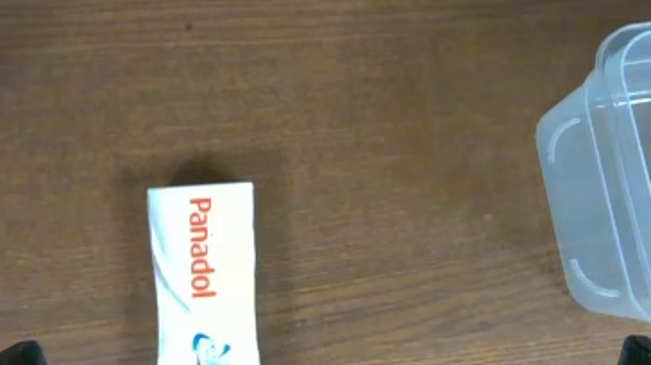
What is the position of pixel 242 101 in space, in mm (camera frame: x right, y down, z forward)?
(-46, -45, 323)

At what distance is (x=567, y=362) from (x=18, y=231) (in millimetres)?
296

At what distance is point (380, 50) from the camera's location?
0.33 m

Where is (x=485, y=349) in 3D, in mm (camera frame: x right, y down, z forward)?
(85, 88, 306)

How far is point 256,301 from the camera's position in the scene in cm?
30.4

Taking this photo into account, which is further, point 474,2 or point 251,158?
point 474,2

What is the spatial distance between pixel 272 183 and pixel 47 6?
163 mm

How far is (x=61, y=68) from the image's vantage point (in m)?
0.32

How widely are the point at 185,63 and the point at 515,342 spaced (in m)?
0.24

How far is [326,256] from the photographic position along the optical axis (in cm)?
31.0

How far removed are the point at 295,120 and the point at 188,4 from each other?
9.2 centimetres

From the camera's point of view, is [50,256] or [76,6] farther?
[76,6]

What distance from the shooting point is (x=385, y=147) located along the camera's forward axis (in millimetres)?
323

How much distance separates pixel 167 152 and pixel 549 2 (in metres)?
0.24

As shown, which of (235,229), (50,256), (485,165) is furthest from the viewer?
(485,165)

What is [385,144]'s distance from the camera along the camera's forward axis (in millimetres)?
323

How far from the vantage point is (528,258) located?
31.6 centimetres

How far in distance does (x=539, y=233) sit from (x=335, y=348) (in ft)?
0.42

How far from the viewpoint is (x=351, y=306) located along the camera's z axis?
30.6 cm

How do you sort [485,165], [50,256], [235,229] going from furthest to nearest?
1. [485,165]
2. [50,256]
3. [235,229]

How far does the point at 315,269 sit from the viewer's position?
0.31 meters

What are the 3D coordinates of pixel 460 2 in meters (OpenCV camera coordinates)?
(0.081, -0.107, 0.341)

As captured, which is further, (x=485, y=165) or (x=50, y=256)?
(x=485, y=165)
